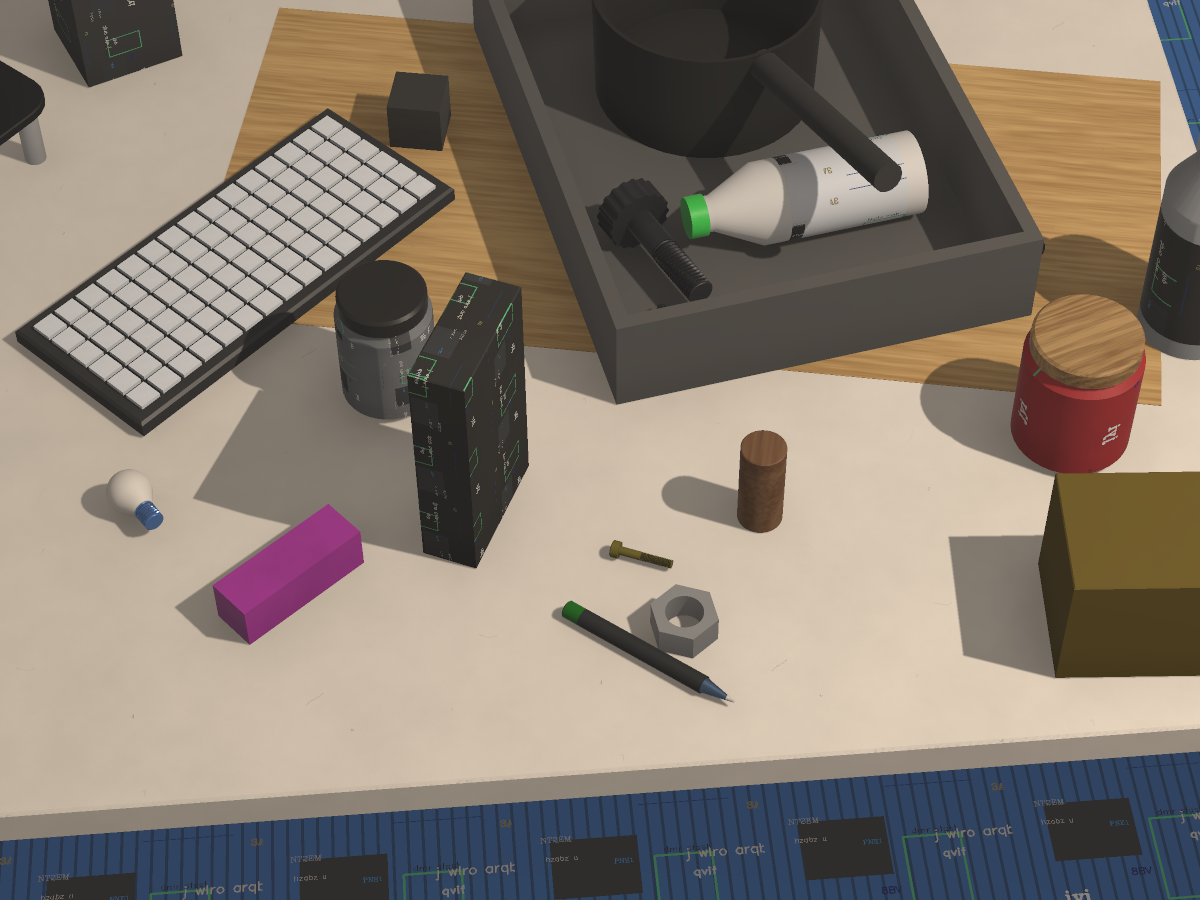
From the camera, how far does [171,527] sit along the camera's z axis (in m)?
1.75

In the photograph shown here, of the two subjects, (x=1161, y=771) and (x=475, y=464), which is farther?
(x=1161, y=771)

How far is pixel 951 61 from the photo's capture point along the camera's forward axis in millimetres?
2032

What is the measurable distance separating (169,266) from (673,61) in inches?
15.07

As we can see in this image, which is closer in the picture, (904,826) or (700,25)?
(700,25)

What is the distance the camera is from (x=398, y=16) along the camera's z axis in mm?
2070

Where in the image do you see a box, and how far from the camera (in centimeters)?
(469,418), 161.5 centimeters

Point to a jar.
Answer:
(1078, 384)

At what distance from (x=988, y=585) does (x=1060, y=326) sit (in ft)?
0.57

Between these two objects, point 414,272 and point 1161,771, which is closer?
point 414,272

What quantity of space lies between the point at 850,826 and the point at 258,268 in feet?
2.61

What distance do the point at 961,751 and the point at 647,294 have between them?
1.378 ft

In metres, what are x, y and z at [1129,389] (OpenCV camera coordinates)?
(0.338, -0.039, 1.710)

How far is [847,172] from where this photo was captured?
186.9cm

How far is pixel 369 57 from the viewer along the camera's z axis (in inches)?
80.26

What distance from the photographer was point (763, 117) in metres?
1.94

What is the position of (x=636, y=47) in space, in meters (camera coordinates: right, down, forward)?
(0.026, -0.286, 1.900)

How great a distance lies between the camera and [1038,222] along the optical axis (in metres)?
1.92

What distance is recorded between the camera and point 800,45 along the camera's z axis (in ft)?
6.29
